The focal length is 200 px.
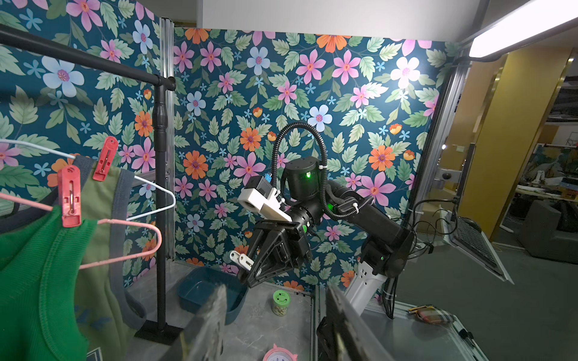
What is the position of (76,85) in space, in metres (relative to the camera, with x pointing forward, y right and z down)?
(0.523, -0.529, -0.237)

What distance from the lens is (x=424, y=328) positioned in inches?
31.09

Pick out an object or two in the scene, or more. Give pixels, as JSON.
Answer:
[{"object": "pink hanger", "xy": [125, 222]}]

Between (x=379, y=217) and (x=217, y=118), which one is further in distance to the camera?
(x=217, y=118)

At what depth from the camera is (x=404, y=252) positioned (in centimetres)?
49.9

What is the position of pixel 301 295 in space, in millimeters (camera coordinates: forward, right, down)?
(867, 95, 458)

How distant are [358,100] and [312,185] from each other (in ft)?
1.58

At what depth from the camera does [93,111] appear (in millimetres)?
574

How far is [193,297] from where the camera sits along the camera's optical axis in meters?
0.78

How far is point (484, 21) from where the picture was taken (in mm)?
600

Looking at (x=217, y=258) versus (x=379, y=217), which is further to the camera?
(x=217, y=258)

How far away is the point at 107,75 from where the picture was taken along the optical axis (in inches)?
23.21

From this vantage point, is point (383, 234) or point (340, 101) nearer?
point (383, 234)

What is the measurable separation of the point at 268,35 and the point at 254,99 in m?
0.21

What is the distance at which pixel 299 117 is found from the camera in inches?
29.99

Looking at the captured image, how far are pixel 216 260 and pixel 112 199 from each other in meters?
0.82

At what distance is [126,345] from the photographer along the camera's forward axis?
34.7 centimetres

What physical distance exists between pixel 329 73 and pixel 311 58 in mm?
79
